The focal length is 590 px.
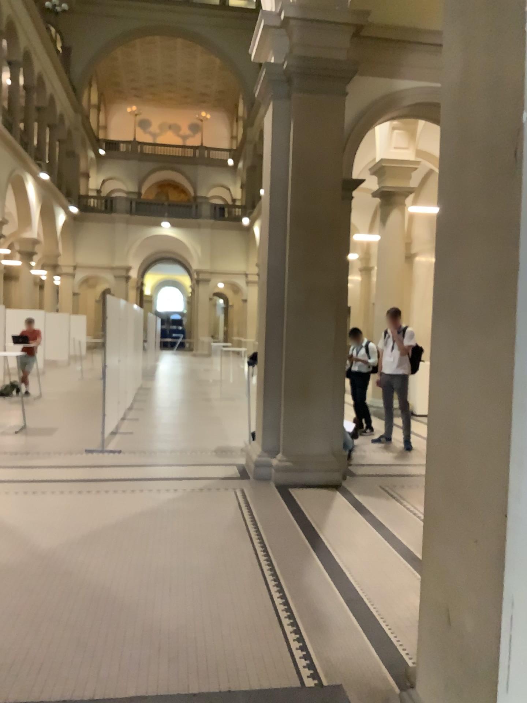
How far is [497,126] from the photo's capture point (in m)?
1.65

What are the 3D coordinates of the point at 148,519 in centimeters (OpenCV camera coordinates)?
(-91, 139, 470)

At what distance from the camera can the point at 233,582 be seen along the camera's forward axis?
358 centimetres

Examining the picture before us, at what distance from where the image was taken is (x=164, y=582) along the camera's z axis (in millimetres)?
3549

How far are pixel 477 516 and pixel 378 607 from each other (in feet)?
6.19

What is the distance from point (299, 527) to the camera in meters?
4.63

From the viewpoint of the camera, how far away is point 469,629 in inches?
68.3

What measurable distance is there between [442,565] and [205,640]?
1489 mm

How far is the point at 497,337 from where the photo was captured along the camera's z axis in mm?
1671

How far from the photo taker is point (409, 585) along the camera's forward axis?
11.9 ft

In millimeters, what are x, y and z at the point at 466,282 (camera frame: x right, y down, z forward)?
(627, -187, 1814)

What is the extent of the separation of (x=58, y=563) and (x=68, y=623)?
31.7 inches

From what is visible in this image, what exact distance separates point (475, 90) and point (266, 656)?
2.51 meters

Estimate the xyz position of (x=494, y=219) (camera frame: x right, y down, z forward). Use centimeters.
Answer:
(65, -35, 167)

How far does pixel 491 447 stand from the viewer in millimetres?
1652

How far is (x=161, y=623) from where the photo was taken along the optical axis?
3.06m
